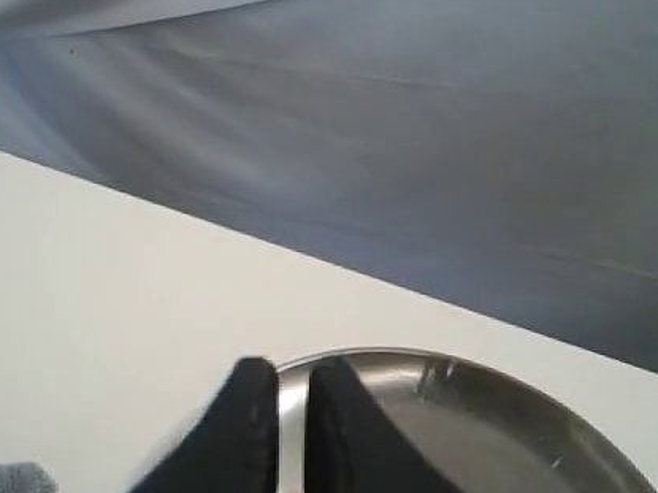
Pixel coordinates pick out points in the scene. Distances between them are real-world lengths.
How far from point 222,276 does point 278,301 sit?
0.141 feet

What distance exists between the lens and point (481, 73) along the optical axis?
989mm

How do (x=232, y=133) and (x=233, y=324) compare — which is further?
(x=232, y=133)

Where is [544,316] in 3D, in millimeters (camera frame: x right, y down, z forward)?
(329, 107, 1227)

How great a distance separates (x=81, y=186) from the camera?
1.892 ft

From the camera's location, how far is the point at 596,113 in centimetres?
98.1

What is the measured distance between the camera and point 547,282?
3.869 feet

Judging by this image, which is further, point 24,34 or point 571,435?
point 24,34

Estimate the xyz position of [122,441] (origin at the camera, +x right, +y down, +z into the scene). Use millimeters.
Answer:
(-110, 104, 413)

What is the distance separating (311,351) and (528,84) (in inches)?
24.69

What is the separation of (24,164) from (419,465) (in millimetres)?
569

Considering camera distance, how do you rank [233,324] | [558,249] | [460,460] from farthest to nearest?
[558,249]
[233,324]
[460,460]

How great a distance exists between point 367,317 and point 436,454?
0.105 meters

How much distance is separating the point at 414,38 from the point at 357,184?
0.254 meters

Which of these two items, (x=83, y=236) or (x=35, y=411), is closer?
(x=35, y=411)

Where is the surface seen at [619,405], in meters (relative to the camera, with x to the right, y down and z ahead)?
(0.165, 0.090, 0.462)

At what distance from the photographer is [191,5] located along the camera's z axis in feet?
3.425

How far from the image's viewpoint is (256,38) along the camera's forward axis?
41.57 inches

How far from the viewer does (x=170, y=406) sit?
43.2cm

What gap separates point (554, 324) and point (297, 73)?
1.809 ft

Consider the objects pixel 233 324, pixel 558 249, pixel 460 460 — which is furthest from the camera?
pixel 558 249

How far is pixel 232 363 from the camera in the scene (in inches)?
18.11

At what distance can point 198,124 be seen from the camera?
1186 mm
